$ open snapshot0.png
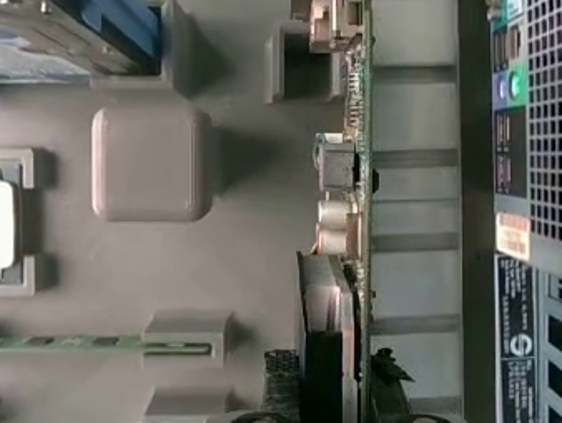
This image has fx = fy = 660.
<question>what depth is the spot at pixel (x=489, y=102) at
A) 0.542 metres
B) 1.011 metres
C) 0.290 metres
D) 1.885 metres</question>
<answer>C)</answer>
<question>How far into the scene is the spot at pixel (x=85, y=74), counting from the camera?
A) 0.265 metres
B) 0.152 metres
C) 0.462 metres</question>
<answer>A)</answer>
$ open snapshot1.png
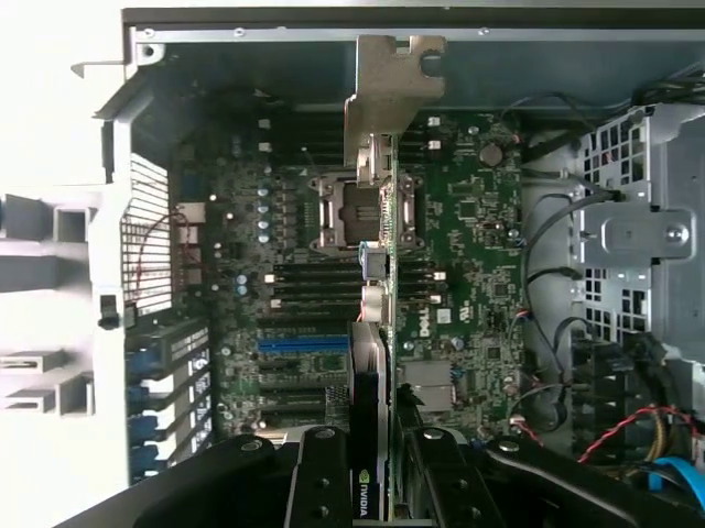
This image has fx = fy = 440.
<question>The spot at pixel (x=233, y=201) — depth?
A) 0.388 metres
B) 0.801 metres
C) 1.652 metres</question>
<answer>A)</answer>
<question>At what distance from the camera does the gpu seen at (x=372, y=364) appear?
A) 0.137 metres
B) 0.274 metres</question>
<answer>A)</answer>
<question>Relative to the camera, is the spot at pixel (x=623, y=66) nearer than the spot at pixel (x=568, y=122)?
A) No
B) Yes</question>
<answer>B)</answer>
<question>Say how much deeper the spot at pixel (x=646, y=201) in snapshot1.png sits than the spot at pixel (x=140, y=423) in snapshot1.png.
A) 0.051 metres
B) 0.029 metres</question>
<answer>A)</answer>
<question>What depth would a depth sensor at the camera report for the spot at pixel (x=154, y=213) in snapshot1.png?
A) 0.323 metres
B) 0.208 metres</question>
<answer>A)</answer>
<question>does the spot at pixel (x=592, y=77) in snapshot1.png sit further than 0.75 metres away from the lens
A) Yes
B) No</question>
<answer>B)</answer>
